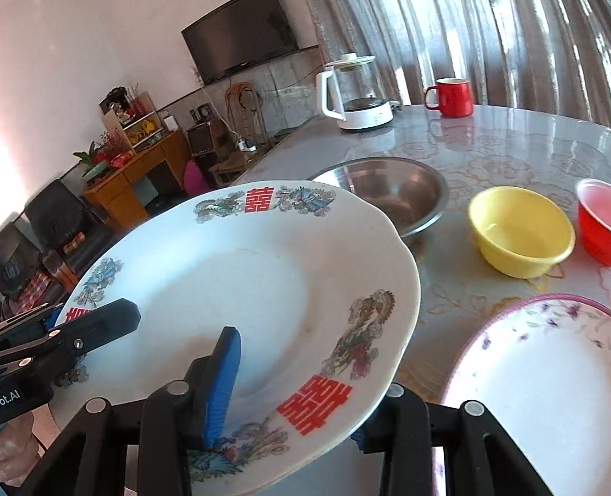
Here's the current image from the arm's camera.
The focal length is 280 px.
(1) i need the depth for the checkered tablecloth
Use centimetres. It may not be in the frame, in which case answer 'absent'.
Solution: absent
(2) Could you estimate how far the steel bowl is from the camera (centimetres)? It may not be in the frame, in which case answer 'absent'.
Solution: 32.1
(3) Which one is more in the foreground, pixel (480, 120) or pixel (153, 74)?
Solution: pixel (480, 120)
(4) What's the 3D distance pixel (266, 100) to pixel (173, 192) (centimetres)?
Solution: 150.2
